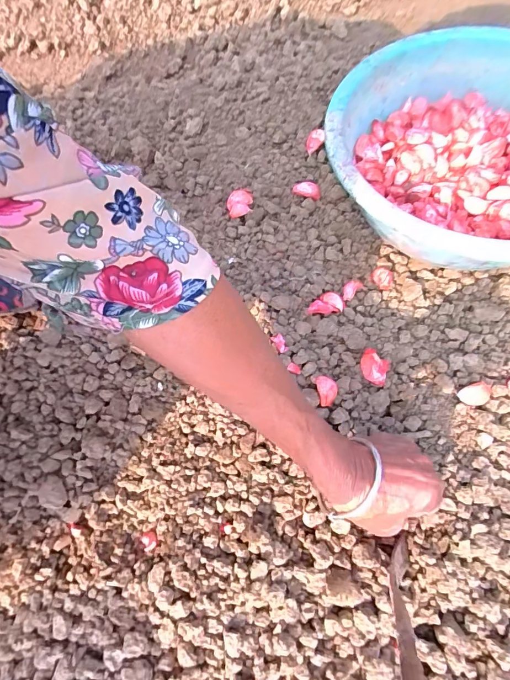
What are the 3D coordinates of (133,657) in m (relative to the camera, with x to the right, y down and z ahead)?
(-0.103, 0.269, 0.341)

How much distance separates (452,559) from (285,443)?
20.4cm

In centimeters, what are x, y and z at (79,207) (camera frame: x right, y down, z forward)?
(-7.7, -5.8, 17.6)

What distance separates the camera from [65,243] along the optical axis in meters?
0.181

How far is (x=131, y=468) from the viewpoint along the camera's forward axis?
402mm

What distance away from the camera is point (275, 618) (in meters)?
0.352

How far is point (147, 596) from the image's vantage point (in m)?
0.354

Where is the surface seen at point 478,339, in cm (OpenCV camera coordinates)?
(23.7, -0.1, 42.6)

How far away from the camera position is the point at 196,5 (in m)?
0.733

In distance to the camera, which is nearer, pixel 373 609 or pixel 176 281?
pixel 176 281

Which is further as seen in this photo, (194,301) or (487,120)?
(487,120)

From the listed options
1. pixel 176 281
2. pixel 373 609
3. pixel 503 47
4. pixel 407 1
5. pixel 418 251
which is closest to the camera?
pixel 176 281

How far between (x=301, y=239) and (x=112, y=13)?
630mm

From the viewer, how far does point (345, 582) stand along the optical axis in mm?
346

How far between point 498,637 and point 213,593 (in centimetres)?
24.6

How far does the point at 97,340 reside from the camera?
455 millimetres

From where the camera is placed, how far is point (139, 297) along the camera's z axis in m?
0.214

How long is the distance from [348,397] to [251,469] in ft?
0.409

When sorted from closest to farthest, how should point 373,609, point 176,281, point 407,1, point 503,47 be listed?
point 176,281 < point 373,609 < point 503,47 < point 407,1

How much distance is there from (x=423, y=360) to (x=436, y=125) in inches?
11.87

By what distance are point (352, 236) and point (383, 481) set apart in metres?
0.308

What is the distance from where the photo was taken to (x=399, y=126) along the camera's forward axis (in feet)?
1.637

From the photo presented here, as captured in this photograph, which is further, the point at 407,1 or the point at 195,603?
the point at 407,1
